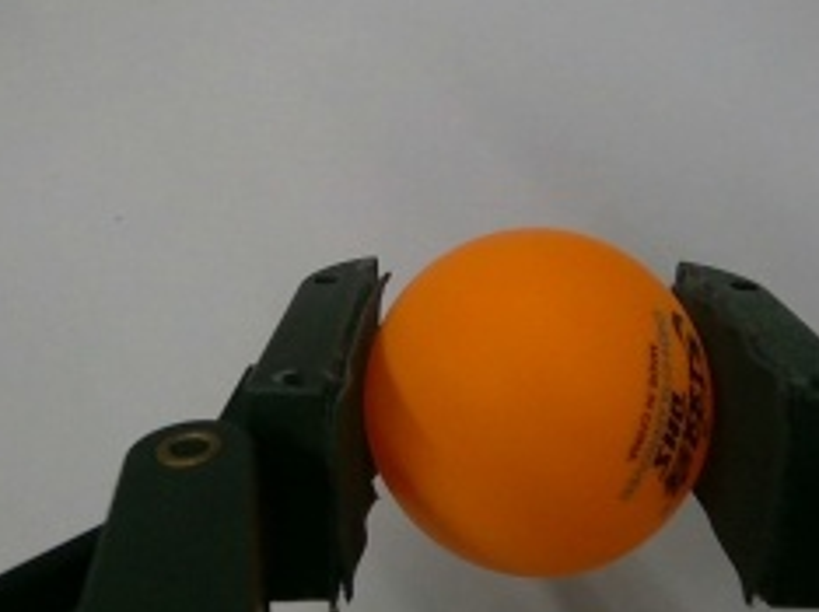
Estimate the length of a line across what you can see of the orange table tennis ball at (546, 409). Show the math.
Physical size ≈ 3.5 cm
Edges: (416, 279), (659, 522)
Apparent size = √((659 - 416)² + (522 - 279)²) = 344 px
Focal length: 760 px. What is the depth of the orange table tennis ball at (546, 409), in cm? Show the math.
Depth = focal length × physical size / apparent size = 760 × 3.5 / 344 = 7.7 cm
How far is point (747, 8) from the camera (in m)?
0.19
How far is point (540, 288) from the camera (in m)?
0.08
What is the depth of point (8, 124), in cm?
19.7
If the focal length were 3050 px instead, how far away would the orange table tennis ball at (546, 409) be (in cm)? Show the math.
Depth = focal length × physical size / apparent size = 3050 × 3.5 / 344 = 31.0 cm
